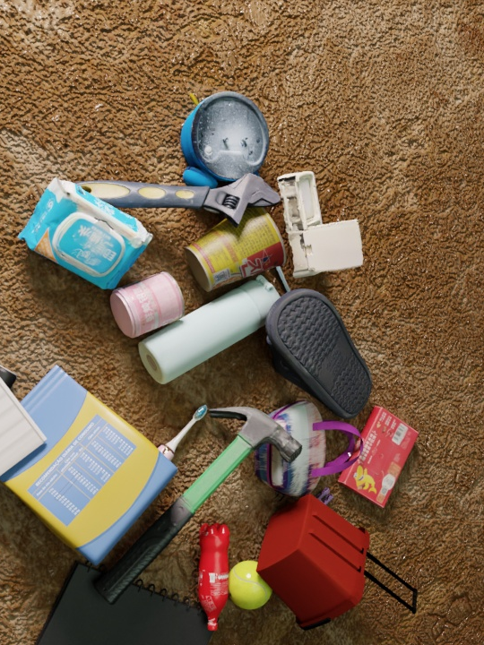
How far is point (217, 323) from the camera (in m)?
1.078
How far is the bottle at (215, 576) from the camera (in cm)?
113.1
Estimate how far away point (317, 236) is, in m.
1.062
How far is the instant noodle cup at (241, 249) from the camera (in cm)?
110.7
